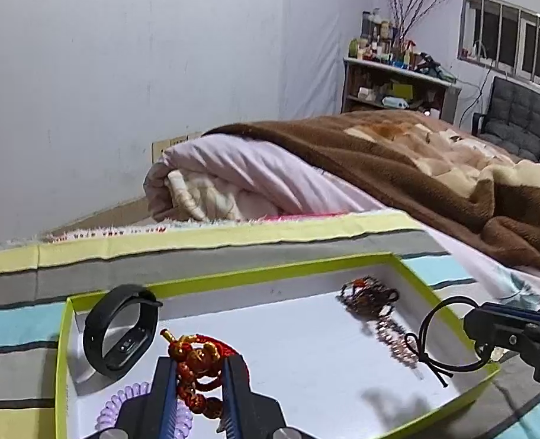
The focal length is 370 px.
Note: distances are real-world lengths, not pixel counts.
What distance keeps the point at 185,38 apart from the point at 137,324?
1347 mm

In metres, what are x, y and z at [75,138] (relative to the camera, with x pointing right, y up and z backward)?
(-0.642, 0.297, -1.092)

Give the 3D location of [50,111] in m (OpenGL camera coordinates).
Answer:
(-0.681, 0.377, -0.983)

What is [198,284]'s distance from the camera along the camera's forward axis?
0.260 meters

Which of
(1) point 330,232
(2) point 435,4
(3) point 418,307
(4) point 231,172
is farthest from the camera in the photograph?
(2) point 435,4

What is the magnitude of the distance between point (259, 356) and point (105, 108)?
46.11 inches

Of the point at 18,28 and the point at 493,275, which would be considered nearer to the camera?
the point at 493,275

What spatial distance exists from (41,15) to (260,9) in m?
1.026

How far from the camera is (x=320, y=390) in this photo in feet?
0.717

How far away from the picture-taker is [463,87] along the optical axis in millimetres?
2193

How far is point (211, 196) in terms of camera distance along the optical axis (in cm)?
62.7

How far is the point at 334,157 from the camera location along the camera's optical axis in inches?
25.97

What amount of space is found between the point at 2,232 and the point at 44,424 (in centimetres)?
110.8

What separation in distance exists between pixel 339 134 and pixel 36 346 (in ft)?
2.221

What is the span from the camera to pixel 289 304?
291 mm

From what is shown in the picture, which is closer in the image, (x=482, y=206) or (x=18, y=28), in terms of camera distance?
(x=482, y=206)

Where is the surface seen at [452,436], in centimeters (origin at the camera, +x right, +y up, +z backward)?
(13.2, -13.6, -19.1)

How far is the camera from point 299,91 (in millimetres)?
2006

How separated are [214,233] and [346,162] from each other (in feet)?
1.213

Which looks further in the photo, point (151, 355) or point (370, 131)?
point (370, 131)

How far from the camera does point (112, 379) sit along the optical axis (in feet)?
0.653

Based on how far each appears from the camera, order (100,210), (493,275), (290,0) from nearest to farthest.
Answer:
(493,275) → (100,210) → (290,0)

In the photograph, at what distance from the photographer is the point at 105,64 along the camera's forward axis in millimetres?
1083
